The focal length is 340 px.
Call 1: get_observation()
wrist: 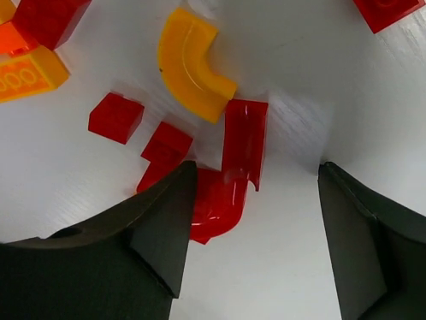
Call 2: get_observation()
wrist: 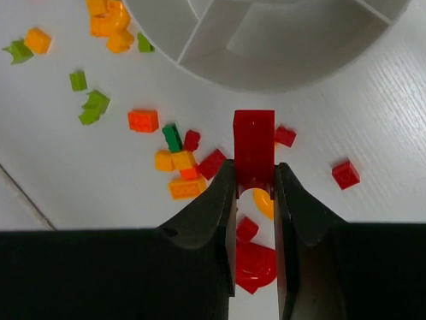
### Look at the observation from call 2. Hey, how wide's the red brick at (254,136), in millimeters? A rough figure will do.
16

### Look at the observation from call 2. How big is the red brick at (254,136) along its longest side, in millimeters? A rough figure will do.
32

